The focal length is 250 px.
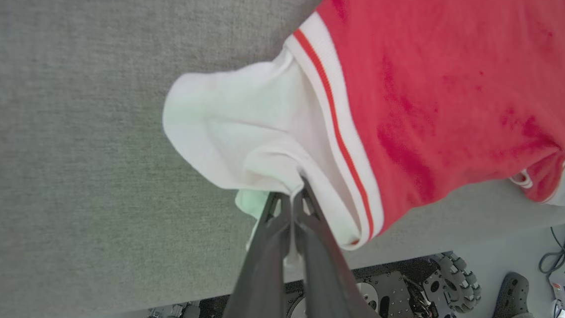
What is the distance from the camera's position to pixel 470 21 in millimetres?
140

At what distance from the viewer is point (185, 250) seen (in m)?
0.135

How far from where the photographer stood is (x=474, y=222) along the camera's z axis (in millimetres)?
222

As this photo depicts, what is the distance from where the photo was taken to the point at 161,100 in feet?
0.357

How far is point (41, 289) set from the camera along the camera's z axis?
0.409 ft

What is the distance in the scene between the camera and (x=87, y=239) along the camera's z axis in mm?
121

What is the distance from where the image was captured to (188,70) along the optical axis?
0.353 ft

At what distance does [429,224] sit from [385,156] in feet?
0.369

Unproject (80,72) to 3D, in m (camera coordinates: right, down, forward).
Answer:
(-0.083, -0.035, 0.100)

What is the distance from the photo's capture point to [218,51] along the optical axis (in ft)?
0.355

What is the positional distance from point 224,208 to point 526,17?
24.0cm

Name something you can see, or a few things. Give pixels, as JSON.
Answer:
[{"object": "dark shoe", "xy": [514, 297]}]

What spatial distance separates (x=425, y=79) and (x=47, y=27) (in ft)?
0.608

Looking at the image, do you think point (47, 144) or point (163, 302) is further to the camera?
point (163, 302)

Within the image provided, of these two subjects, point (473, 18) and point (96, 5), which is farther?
point (473, 18)

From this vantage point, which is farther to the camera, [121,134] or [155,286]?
[155,286]

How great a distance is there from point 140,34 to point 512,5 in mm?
225

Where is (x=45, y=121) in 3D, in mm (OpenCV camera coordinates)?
(-99, -16, 102)
